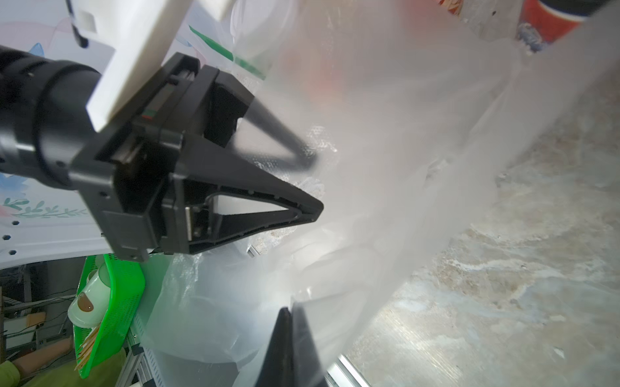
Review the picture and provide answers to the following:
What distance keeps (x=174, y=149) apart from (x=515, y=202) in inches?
12.75

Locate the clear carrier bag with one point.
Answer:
[387,160]

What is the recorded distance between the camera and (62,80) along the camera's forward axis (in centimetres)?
8.9

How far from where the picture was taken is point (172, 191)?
9.5cm

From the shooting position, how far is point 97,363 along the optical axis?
2.214ft

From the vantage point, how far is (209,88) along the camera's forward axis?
0.117 metres

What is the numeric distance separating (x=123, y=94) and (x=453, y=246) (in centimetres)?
32.7

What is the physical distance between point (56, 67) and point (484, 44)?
15.20 inches

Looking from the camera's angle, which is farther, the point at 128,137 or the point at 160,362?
the point at 160,362

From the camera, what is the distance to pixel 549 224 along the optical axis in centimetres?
23.9

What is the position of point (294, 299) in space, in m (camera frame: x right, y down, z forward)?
(-0.026, 0.155, 0.345)

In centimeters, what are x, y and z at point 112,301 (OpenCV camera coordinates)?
(-52.3, 26.7, 55.1)

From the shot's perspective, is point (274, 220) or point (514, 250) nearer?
point (274, 220)

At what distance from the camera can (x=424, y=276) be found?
0.289m

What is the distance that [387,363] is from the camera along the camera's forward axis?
11.90 inches

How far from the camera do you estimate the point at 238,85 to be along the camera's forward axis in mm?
133

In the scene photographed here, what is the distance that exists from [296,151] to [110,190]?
106 mm

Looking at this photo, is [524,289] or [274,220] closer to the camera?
[274,220]
